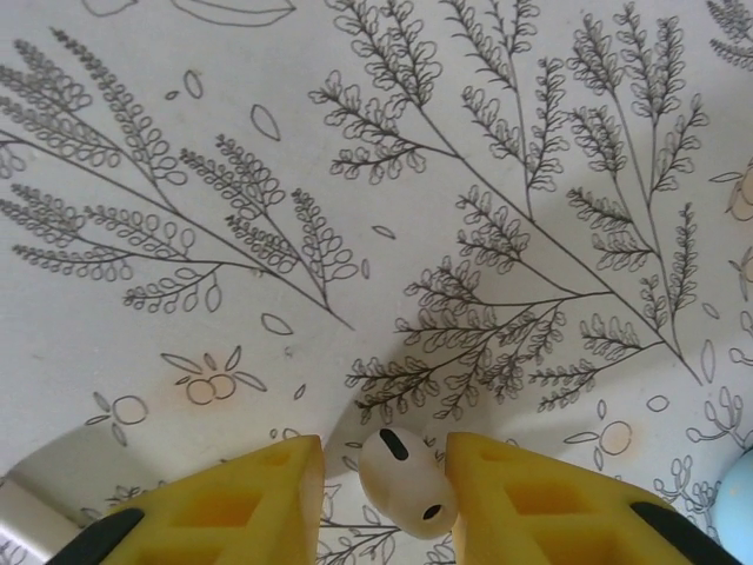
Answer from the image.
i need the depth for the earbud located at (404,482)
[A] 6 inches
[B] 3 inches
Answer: B
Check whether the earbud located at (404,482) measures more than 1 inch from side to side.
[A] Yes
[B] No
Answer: B
